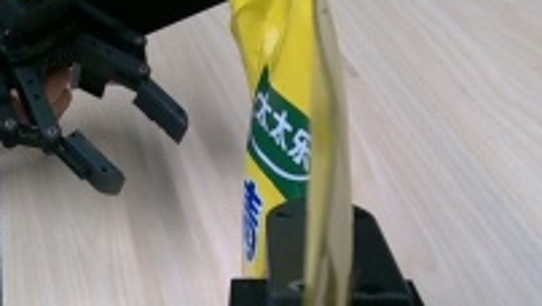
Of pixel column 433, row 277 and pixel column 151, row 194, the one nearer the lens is pixel column 433, row 277.
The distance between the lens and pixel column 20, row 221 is 43 centimetres.
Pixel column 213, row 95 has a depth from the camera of 47 centimetres.
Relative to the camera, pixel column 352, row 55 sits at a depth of 46 centimetres.
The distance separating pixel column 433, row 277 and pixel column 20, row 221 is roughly 30 centimetres.
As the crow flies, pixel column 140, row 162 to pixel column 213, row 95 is 8 centimetres.
